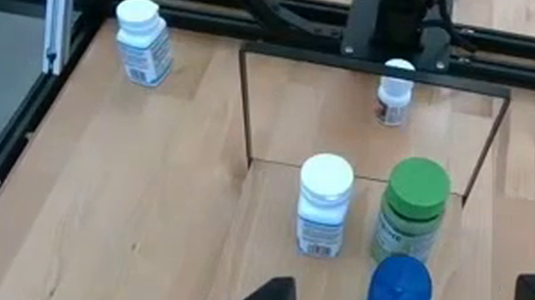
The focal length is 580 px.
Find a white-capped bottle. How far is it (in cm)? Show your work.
Location: (145, 36)
Opposite edges: (118, 45), (167, 38)
Apparent span = √((167 − 118)² + (45 − 38)²) = 49 px
Real span ≈ 5.0 cm
Distance = focal length × real span ÷ apparent span = 580 × 5.0 ÷ 49 = 59.2 cm
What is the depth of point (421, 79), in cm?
65.0
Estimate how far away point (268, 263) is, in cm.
48.1
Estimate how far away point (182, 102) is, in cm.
63.2
